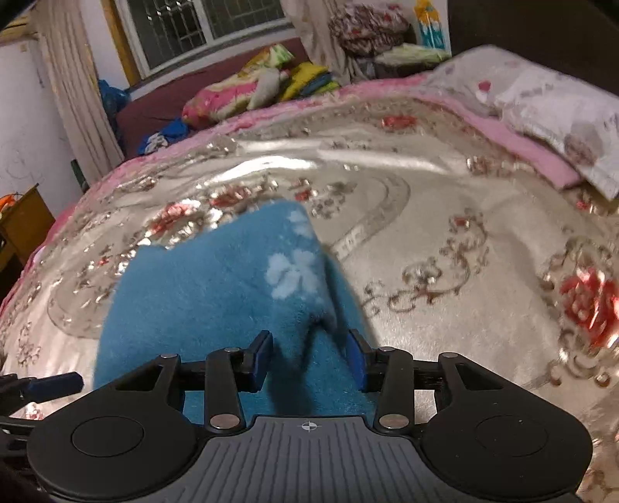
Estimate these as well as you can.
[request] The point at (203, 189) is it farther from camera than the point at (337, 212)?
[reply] Yes
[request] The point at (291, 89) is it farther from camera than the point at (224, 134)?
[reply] Yes
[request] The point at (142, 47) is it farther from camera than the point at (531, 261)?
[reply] Yes
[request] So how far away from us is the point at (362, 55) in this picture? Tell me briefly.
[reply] Somewhere near 58.7 inches.
